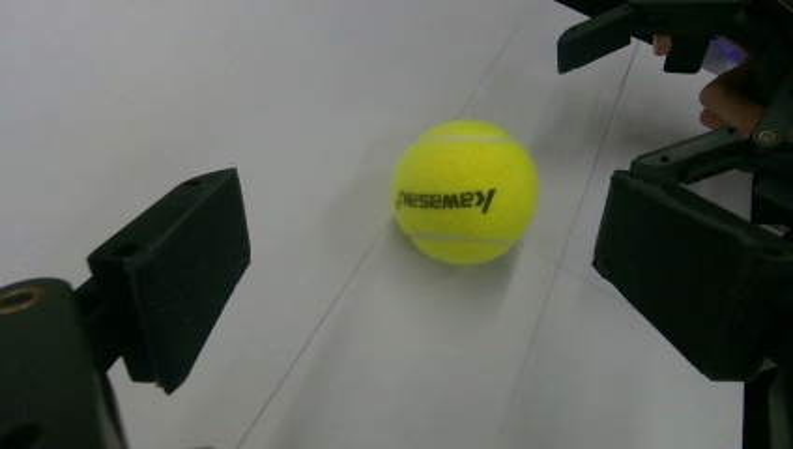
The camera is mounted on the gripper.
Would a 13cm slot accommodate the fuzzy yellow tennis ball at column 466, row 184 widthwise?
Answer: Yes
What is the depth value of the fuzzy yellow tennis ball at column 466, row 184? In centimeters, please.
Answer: 16.2
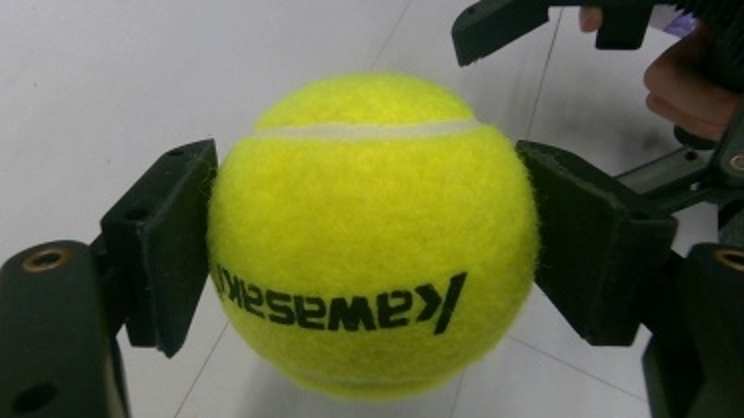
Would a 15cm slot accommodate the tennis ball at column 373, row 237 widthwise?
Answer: Yes
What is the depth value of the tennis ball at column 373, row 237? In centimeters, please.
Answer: 7.0
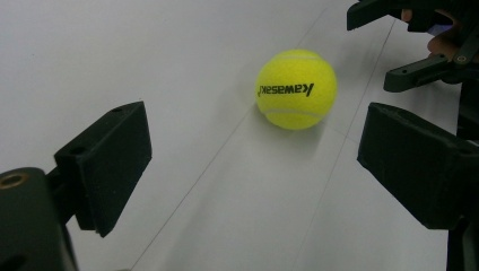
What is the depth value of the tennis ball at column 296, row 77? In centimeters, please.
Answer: 18.0
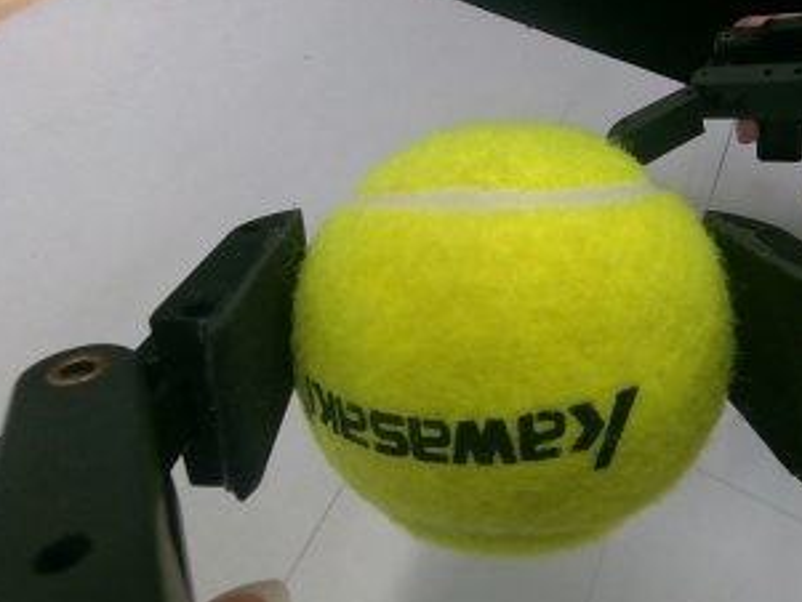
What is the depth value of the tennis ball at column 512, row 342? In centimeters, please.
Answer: 7.1
